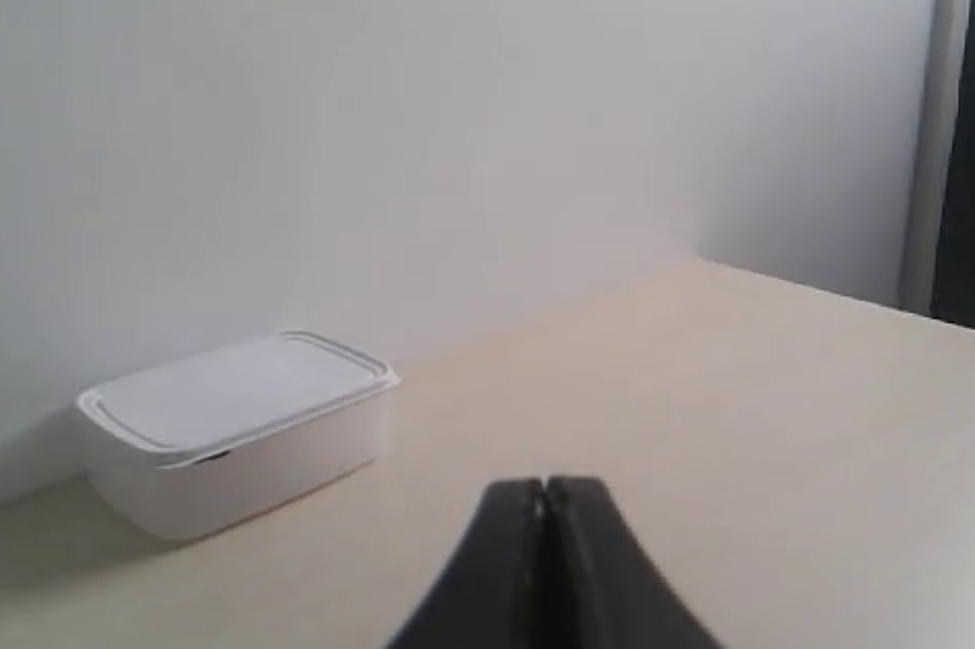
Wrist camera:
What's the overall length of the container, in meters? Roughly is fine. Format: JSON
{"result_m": 0.20}
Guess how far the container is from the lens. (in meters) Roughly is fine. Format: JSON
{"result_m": 0.62}
